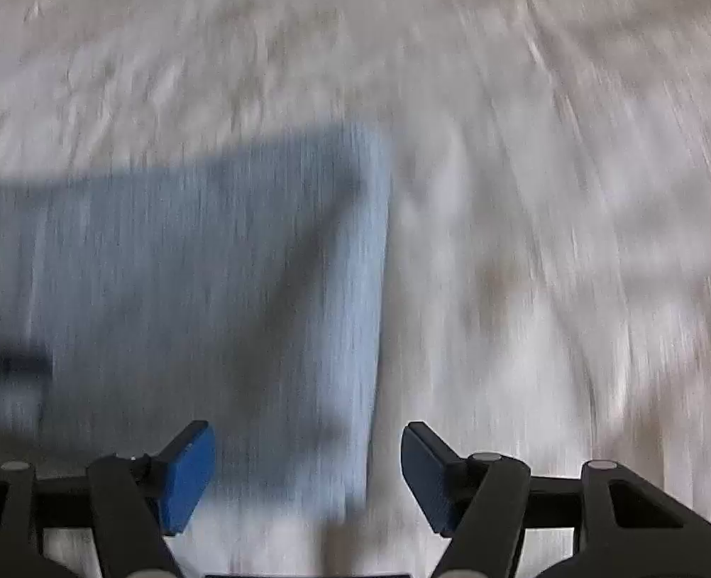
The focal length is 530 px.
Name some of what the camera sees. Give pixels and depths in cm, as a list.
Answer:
- white bed [579, 123]: 23.8 cm
- gray pants [182, 293]: 23.7 cm

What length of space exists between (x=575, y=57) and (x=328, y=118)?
145 mm

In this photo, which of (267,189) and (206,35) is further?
(206,35)

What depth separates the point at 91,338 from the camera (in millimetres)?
240

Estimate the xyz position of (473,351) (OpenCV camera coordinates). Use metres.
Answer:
(0.047, 0.024, 0.203)

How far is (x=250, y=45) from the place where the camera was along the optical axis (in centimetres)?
33.2

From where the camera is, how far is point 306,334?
21.5 cm

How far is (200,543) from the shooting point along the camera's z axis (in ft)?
0.608

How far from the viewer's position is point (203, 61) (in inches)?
13.38

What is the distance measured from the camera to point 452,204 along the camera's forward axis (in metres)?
0.238

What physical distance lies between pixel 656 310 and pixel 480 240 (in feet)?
0.272

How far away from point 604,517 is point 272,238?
0.635 feet

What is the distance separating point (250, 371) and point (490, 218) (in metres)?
0.124

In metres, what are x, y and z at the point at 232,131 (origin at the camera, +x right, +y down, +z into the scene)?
(-0.072, -0.095, 0.298)

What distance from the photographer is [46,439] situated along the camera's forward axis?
22.6 centimetres

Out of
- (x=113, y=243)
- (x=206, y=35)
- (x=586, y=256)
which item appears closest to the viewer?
(x=586, y=256)

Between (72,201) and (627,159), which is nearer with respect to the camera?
(627,159)

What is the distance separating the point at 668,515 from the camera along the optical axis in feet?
0.231
